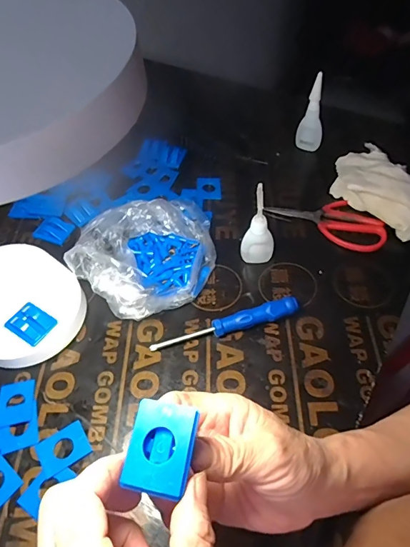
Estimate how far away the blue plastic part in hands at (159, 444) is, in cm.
20.7
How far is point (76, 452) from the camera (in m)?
0.345
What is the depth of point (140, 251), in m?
0.406
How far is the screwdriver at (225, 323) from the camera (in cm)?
40.1
